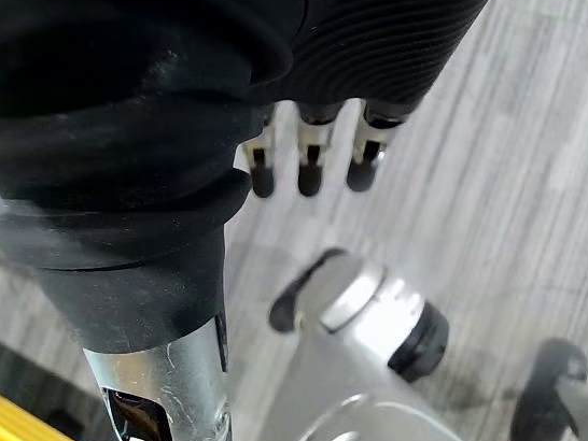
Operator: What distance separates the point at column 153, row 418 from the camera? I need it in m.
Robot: about 0.079 meters
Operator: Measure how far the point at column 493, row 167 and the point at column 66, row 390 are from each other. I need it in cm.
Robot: about 87.3 centimeters
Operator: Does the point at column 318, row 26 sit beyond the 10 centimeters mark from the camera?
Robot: no
